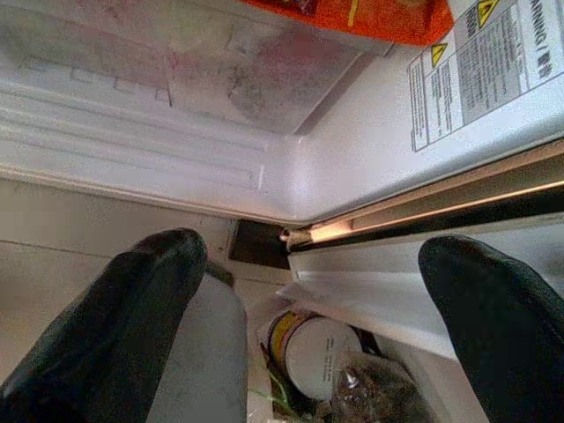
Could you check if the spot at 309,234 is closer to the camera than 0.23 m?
no

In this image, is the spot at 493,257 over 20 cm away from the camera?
no

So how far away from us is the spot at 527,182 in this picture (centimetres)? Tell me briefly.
The spot at 527,182 sits 13.3 cm from the camera.

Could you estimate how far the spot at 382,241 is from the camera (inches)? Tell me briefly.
From the lens, the spot at 382,241 is about 8.9 in away.

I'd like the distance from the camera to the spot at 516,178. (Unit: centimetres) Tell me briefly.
The estimated depth of the spot at 516,178 from the camera is 13.9 cm.

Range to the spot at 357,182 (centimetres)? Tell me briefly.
The z-distance from the camera to the spot at 357,182 is 27.1 cm.

